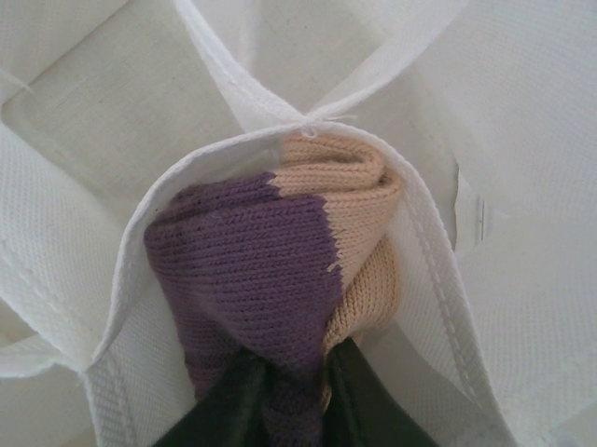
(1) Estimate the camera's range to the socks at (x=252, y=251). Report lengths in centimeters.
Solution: 7.3 cm
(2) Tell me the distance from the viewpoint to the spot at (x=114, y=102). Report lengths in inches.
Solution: 5.2 in
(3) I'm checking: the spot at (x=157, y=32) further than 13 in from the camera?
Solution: No
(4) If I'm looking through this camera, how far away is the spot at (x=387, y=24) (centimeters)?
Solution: 14.1 cm
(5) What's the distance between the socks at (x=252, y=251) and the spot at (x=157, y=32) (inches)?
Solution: 4.1 in
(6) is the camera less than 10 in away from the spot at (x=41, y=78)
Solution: Yes
